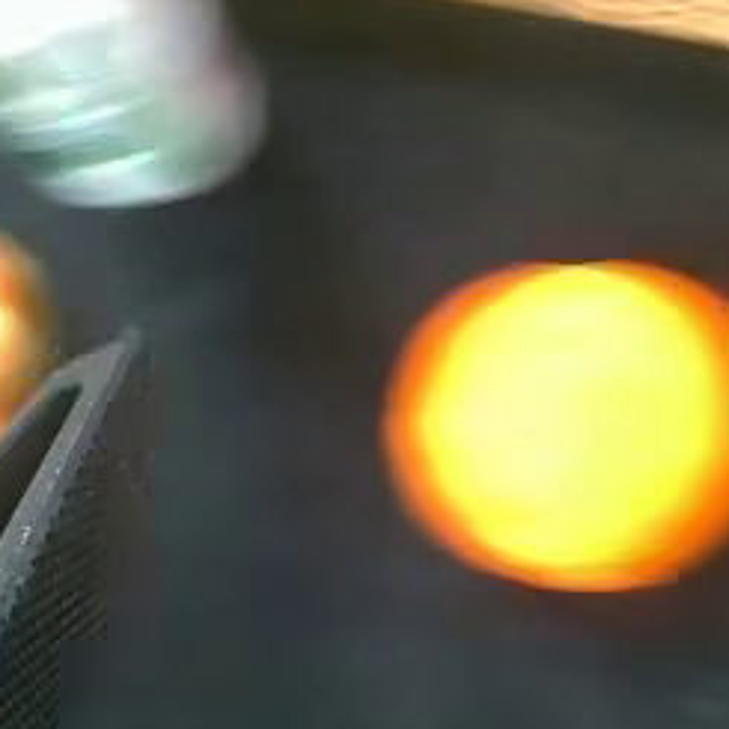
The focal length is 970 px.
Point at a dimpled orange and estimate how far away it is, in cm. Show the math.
Location: (581, 429)
Edges: (583, 266), (583, 590)
Apparent span = 590 − 266 = 324 px
Real span ≈ 6.7 cm
Distance = focal length × real span / apparent span = 970 × 6.7 / 324 = 20.1 cm
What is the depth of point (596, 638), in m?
0.25
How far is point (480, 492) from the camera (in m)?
0.20
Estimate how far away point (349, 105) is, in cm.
26.7
